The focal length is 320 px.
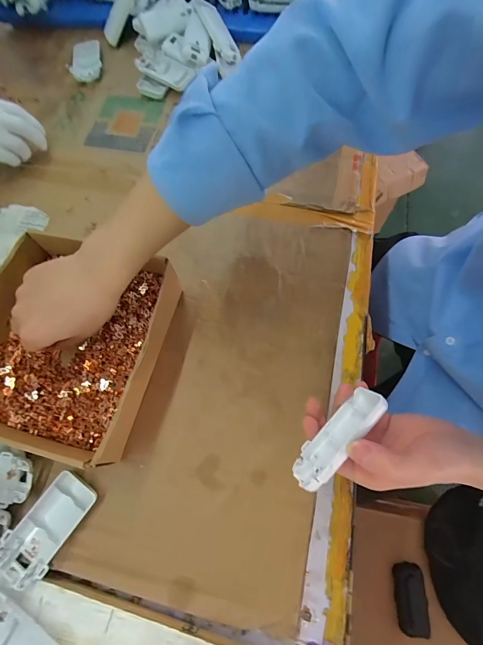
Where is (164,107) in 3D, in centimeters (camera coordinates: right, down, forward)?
(-11.7, -32.5, 49.2)

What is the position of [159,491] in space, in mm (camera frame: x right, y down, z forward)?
(-83, 171, 330)

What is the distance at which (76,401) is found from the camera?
13.73 inches

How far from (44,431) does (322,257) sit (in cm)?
36.5

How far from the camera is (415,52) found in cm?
19.3

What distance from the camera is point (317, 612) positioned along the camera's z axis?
0.975ft

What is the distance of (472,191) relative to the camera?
115.7 cm

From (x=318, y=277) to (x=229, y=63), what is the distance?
377 millimetres

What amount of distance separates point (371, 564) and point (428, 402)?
0.396 m

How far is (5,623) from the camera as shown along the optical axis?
28.9cm

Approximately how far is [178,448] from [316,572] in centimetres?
17.6

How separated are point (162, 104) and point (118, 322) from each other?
35.6 centimetres

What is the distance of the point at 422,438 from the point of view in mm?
269

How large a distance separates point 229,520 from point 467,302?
0.388 metres

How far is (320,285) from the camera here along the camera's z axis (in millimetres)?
390

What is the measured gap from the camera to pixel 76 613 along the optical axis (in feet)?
0.949

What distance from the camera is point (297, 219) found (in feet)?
1.396

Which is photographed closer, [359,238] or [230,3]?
[359,238]

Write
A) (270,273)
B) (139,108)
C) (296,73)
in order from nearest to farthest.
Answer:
1. (296,73)
2. (270,273)
3. (139,108)

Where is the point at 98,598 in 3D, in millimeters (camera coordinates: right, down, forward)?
(-131, 252, 297)

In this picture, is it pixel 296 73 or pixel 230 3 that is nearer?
pixel 296 73

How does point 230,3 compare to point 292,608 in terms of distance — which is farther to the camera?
point 230,3

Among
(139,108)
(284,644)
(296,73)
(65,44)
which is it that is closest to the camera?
(296,73)
